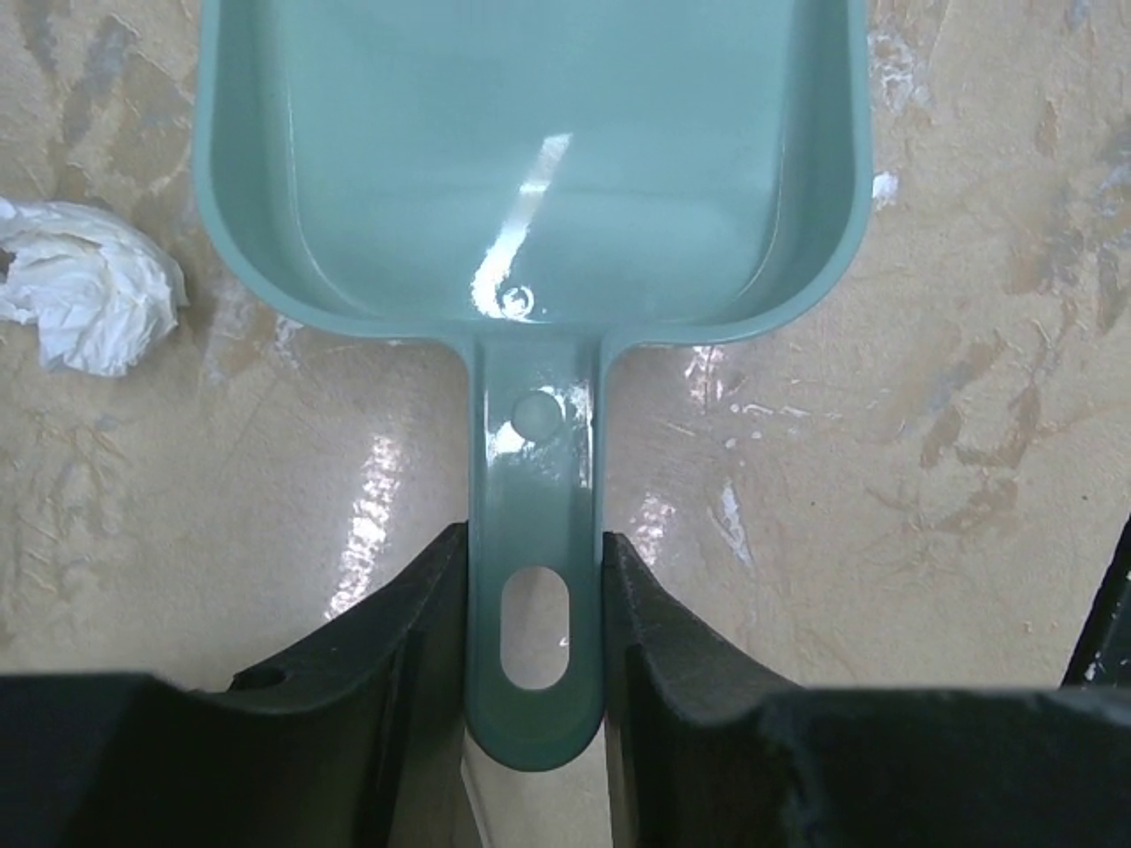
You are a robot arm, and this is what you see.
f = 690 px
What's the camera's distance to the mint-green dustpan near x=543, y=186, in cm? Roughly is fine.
The mint-green dustpan near x=543, y=186 sits about 16 centimetres away.
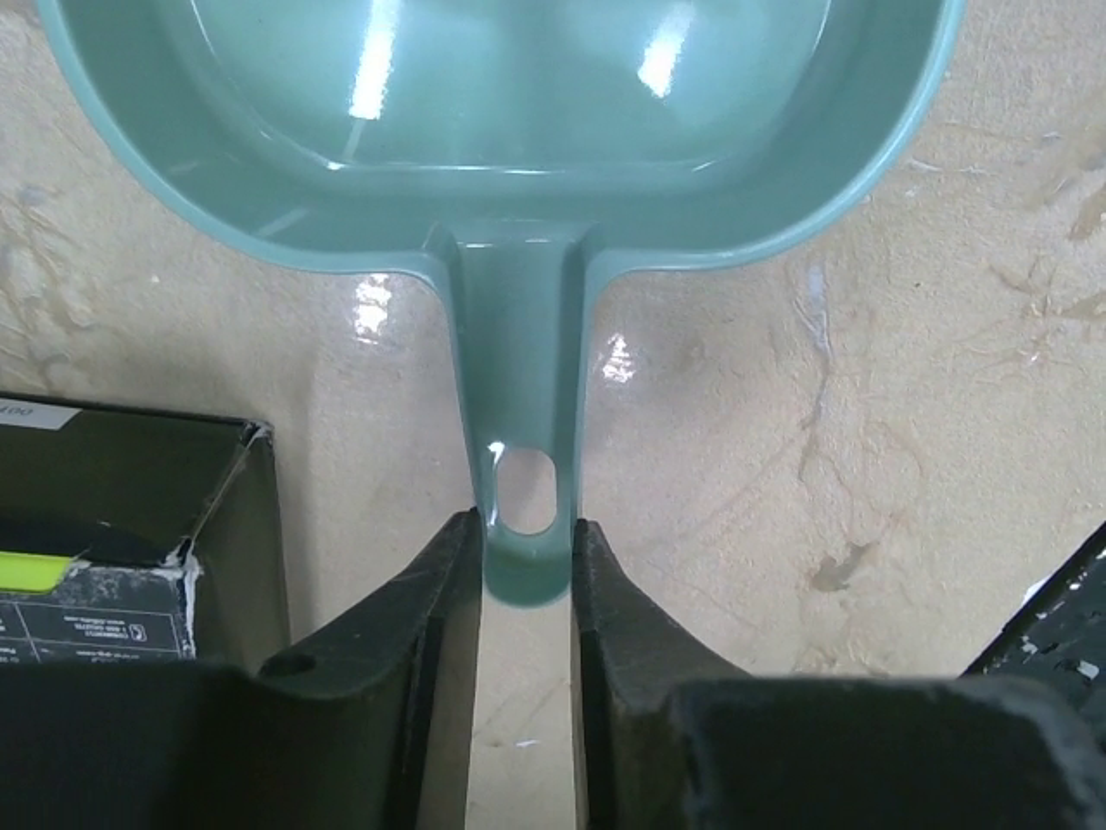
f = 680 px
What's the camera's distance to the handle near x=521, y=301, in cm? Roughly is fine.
The handle near x=521, y=301 sits about 13 centimetres away.
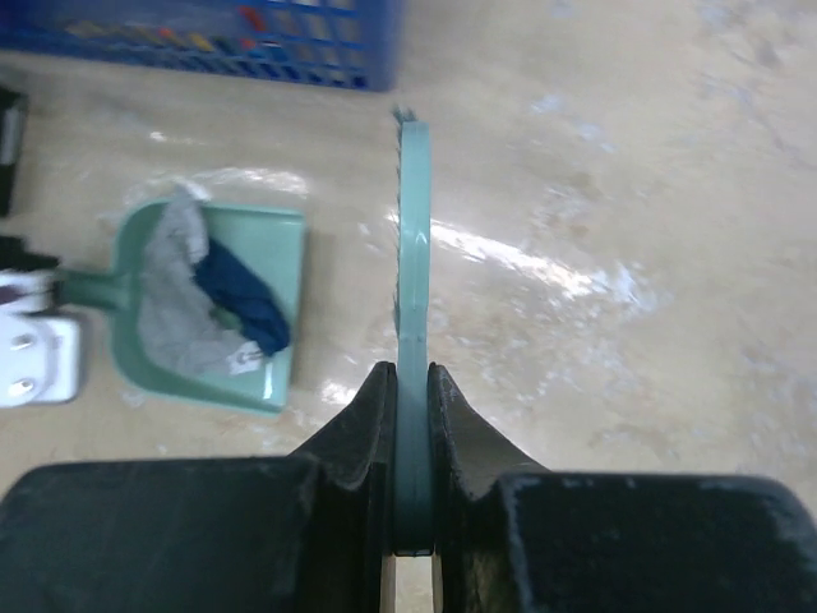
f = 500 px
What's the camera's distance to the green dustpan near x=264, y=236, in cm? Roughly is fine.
The green dustpan near x=264, y=236 sits about 37 centimetres away.
